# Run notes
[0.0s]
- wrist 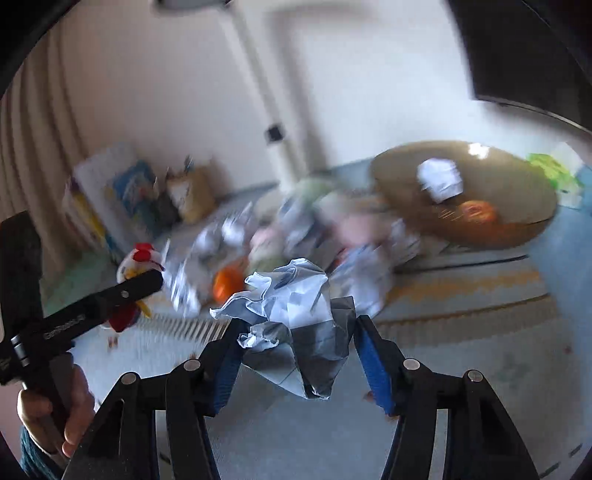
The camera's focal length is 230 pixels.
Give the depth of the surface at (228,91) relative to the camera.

36.5 centimetres

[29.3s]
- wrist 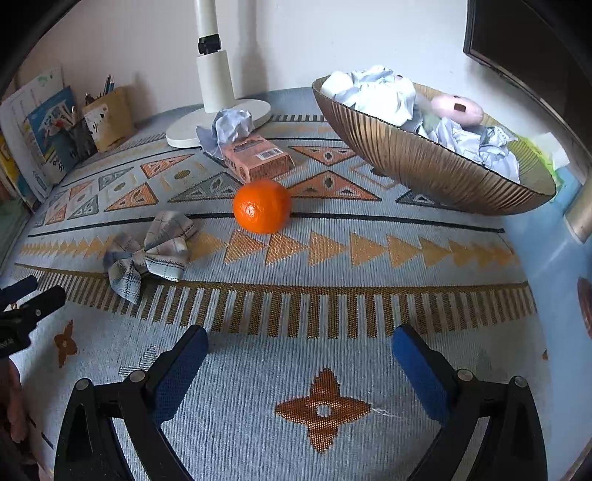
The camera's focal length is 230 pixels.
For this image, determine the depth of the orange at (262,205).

13.6 centimetres

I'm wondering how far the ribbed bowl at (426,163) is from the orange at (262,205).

10.5 centimetres

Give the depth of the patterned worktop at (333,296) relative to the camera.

12.9 centimetres

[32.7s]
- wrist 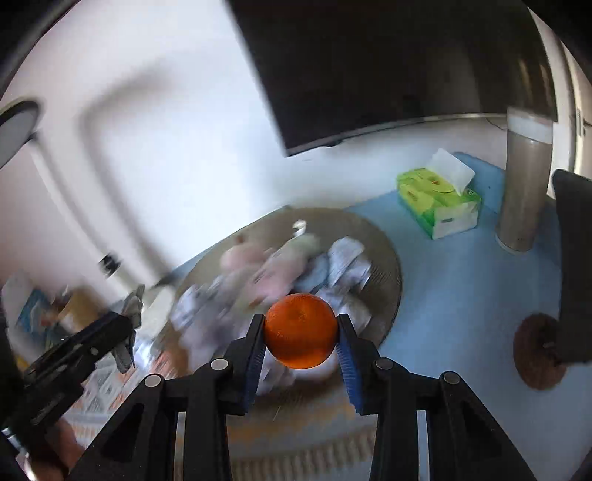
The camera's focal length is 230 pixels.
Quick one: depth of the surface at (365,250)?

20.7 centimetres

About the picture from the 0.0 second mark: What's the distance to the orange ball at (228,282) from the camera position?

24.6 centimetres

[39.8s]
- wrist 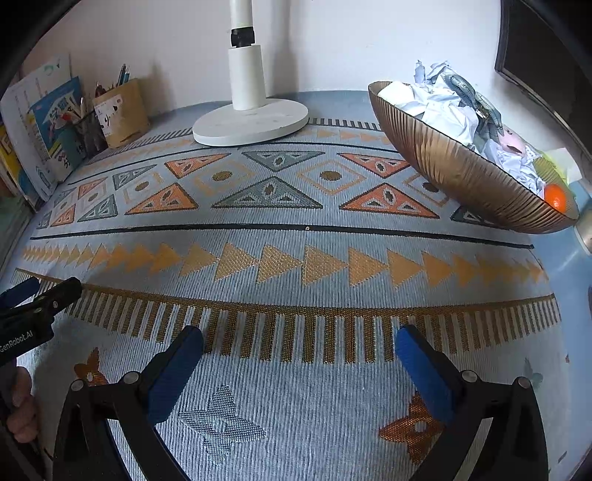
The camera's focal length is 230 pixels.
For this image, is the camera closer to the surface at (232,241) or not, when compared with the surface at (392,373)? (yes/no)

No

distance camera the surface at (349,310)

12.1 centimetres

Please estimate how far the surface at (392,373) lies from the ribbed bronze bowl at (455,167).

13.6 centimetres

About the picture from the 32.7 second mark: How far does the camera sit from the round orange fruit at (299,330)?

9.8 centimetres

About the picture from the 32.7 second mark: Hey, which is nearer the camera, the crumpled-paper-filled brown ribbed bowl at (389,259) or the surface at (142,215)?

The crumpled-paper-filled brown ribbed bowl at (389,259)

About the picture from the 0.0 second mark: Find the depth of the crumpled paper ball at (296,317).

9.7 centimetres

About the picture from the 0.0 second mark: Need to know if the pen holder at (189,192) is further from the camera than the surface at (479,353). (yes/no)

Yes

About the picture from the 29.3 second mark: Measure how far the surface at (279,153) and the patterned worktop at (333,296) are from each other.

13.1 centimetres

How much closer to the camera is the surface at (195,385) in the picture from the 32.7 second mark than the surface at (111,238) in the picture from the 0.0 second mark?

37.1 centimetres

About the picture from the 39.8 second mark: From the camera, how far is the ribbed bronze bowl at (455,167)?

11.8 centimetres

